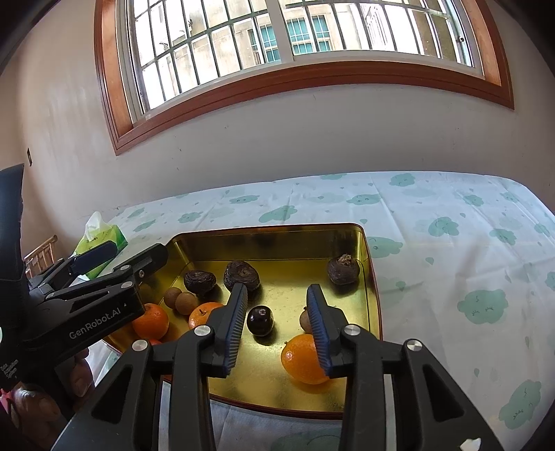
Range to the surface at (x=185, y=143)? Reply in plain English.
I'd say 62.7cm.

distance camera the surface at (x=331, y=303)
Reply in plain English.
Approximately 19.4cm.

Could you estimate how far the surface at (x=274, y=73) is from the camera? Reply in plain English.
44.9cm, roughly.

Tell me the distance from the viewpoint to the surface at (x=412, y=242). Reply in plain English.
I'd say 23.5cm.

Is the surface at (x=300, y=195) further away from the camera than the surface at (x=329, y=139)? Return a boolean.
False

